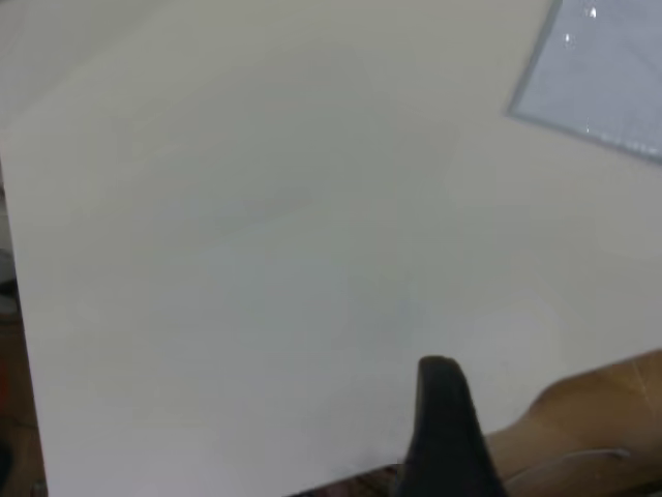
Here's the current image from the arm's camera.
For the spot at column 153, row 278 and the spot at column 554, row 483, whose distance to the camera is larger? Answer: the spot at column 554, row 483
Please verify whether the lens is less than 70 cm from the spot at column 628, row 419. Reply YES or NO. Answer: NO
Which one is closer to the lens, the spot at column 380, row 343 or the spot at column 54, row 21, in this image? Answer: the spot at column 380, row 343
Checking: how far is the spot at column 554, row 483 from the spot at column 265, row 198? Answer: 89.6 cm
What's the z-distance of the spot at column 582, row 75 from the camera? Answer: 59.0 cm
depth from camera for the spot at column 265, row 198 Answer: 60.9 cm
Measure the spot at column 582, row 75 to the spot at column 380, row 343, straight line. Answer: 31.0 cm
